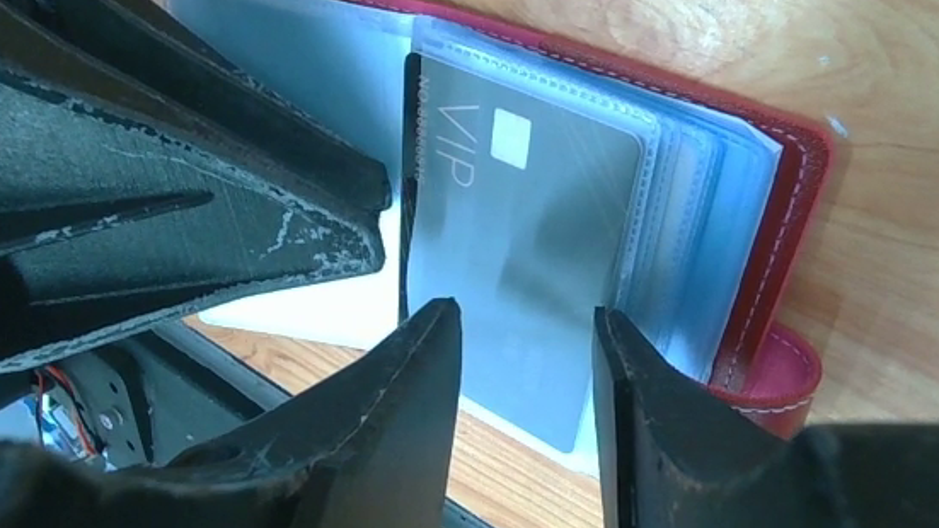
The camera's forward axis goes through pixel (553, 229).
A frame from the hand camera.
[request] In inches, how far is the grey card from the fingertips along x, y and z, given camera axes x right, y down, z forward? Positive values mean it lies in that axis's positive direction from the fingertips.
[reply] (0.0, -1.2, -0.2)
